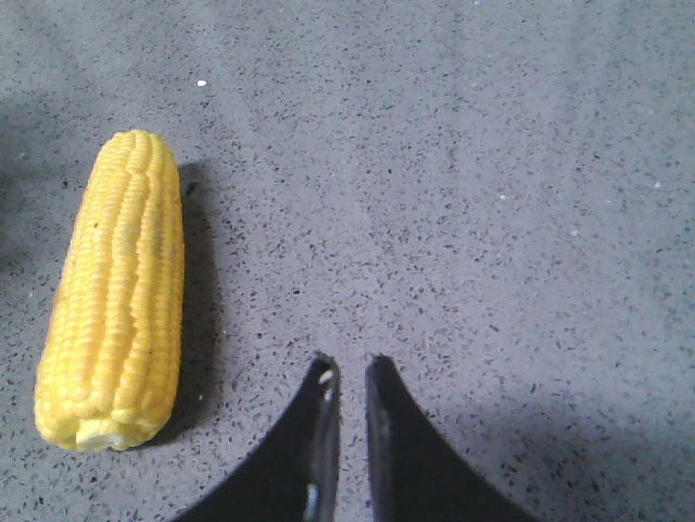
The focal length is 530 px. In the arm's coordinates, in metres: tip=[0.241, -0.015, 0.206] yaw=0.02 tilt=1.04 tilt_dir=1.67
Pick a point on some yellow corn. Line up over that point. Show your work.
Yellow corn: pixel (106, 375)
Where the gripper would land: (393, 503)
Offset right in the image ≈ -0.091 m
Offset up in the image ≈ 0.035 m
Image right, in the arm's axes = (cos(yaw), sin(yaw)) = (cos(0.02), sin(0.02)) = (1.000, 0.020)
Image up, in the arm's axes = (-sin(yaw), cos(yaw)) = (-0.020, 1.000)
Move = offset right × image right + offset up × image up = -0.091 × (1.000, 0.020) + 0.035 × (-0.020, 1.000) = (-0.092, 0.033) m
Goal = tip + move = (0.241, -0.015) + (-0.092, 0.033) = (0.149, 0.018) m
Length of the move = √((-0.092)² + 0.033²) = 0.098 m
Lined up before the move (within 0.02 m)? 0.098 ≥ 0.02, so no
